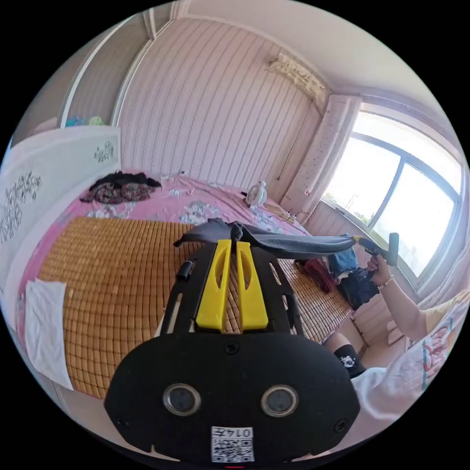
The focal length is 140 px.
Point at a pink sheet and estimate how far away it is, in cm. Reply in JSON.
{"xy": [181, 199], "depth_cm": 129.0}
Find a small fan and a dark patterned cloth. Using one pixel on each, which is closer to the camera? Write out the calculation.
Small fan: at (257, 195), depth ≈ 164.2 cm
Dark patterned cloth: at (128, 195), depth ≈ 94.2 cm
Comparison: 94.2 < 164.2
Closer: dark patterned cloth
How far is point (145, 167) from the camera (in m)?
1.648
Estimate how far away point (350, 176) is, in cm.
183.2
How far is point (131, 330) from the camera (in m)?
0.336
